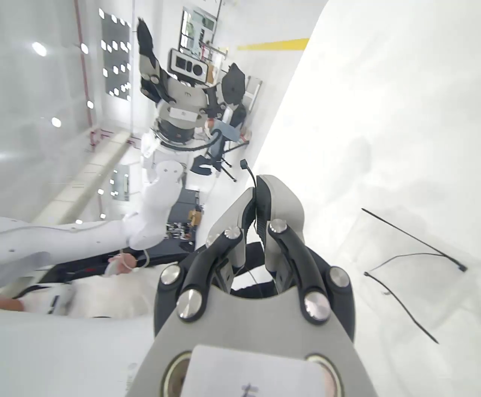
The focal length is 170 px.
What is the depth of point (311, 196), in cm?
33.2
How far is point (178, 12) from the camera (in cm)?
493.5
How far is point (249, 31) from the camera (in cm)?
326.9
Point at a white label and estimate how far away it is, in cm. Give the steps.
Pixel: (216, 372)
Edges: (187, 371), (322, 371)
Apparent size = 322 − 187 = 135 px
Physical size ≈ 3.5 cm
Depth = focal length × physical size / apparent size = 170 × 3.5 / 135 = 4.4 cm
